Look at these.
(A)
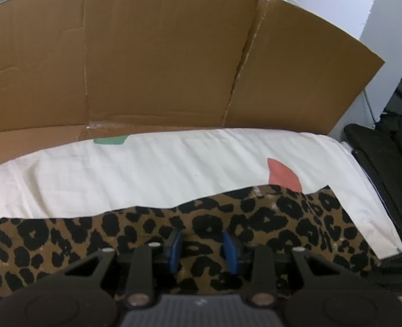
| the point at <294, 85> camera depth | 27 centimeters |
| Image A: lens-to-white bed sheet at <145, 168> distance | 21 centimeters |
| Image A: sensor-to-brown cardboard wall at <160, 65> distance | 23 centimeters |
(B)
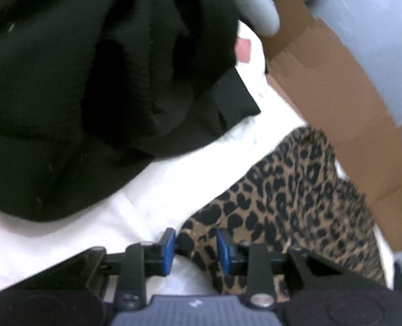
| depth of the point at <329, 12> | 41 centimeters |
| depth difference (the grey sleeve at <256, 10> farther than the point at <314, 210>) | 10 centimeters |
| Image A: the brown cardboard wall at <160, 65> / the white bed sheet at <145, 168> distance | 12 centimeters |
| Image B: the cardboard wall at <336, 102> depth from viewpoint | 48 centimeters |
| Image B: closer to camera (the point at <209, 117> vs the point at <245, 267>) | the point at <245, 267> |
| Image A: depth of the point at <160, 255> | 9 centimeters |
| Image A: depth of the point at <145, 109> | 26 centimeters |
